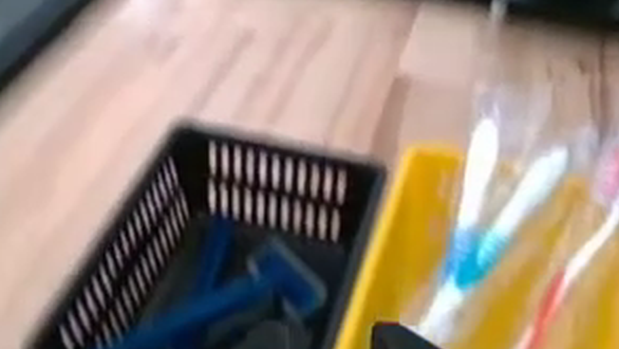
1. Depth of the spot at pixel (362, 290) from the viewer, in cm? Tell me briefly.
Estimated at 27.8 centimetres.
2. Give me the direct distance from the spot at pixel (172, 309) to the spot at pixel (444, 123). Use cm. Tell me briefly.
Straight line: 22.5 centimetres.
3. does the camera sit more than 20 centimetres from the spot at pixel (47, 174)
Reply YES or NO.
YES
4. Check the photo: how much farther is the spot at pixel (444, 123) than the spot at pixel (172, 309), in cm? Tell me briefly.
Depth difference is 13.0 centimetres.
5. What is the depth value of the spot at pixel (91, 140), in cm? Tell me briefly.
43.1 centimetres.
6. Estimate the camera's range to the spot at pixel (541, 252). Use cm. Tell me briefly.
30.8 centimetres.
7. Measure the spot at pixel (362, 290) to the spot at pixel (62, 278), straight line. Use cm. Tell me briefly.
Looks like 16.5 centimetres.
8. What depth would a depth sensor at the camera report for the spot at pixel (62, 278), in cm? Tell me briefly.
I'd say 34.7 centimetres.
